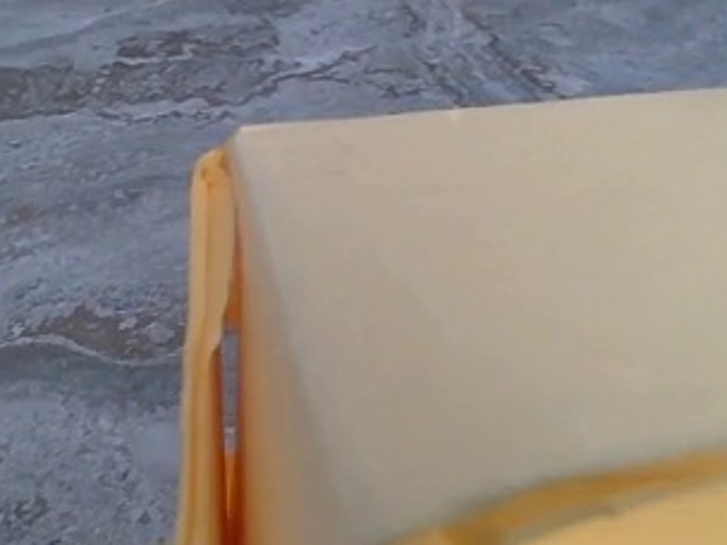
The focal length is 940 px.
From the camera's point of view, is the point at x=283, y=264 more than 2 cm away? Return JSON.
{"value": true}
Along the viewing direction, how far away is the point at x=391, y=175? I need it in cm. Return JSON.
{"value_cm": 6.7}
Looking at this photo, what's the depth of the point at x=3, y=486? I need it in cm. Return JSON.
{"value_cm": 15.9}
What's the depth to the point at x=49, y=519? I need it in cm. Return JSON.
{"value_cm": 15.5}
